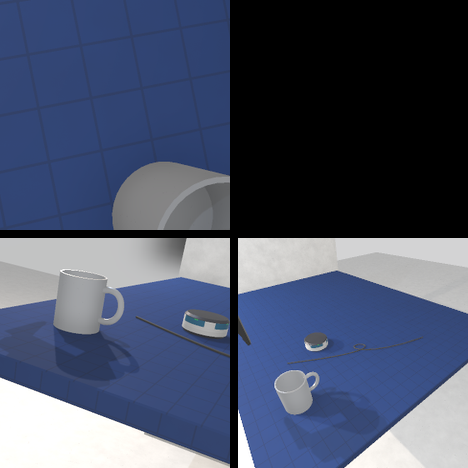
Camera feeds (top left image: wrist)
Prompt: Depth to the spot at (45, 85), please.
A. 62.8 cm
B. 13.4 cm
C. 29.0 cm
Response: C

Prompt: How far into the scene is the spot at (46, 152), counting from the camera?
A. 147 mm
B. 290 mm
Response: B

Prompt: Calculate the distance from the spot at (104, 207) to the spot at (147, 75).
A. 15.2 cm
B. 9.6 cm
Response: B

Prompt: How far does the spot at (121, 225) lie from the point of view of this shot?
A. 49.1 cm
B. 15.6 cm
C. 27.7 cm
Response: C

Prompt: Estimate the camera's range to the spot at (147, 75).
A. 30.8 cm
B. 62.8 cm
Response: A

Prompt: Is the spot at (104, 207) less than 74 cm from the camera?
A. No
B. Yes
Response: B

